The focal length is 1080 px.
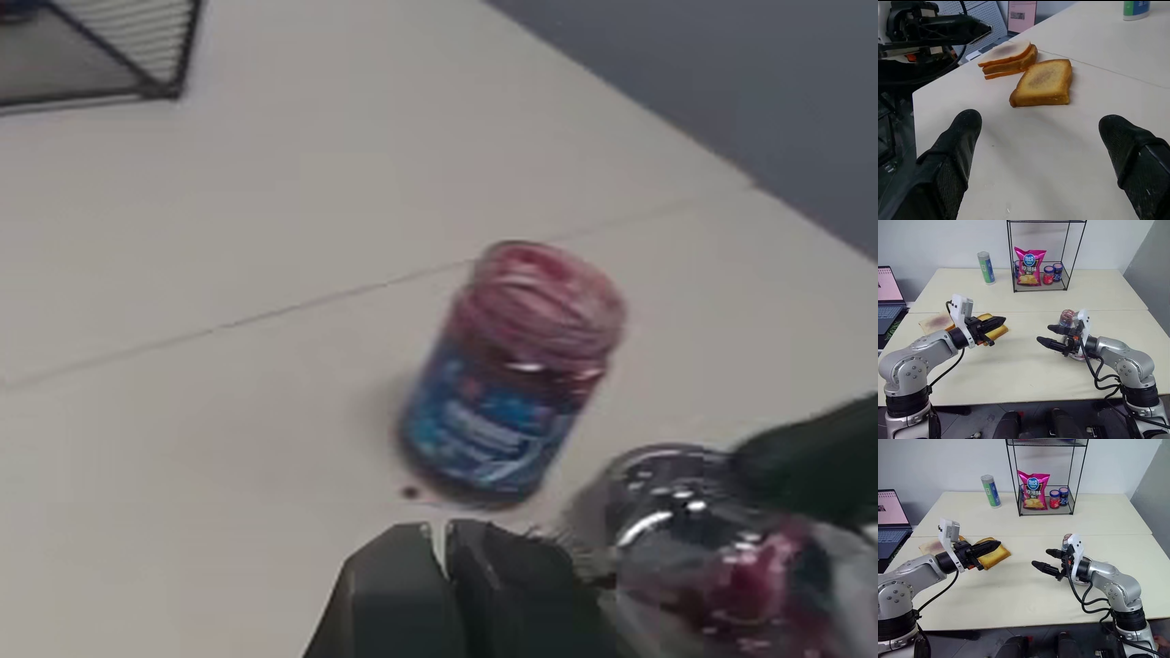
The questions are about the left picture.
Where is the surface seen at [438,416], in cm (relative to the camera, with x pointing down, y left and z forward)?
(3.0, 0.1, 36.9)

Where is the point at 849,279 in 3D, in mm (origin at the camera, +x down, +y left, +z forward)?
(-30, -267, 741)

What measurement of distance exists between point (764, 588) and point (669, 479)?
0.170ft

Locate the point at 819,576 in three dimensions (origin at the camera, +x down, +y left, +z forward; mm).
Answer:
(93, -142, 409)

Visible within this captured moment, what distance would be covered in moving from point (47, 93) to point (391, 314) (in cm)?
19.5

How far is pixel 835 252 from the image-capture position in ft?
2.53

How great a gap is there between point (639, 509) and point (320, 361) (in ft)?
0.43

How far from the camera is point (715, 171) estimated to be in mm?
810

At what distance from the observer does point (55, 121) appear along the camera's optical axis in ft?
1.63

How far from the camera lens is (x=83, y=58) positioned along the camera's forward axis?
1.842 feet

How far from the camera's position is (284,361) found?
414 mm

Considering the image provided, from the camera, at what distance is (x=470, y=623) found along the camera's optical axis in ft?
0.26

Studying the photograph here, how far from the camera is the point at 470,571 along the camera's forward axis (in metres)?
0.08

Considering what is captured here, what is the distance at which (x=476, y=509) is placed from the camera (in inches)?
14.99

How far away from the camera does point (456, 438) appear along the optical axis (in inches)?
14.43
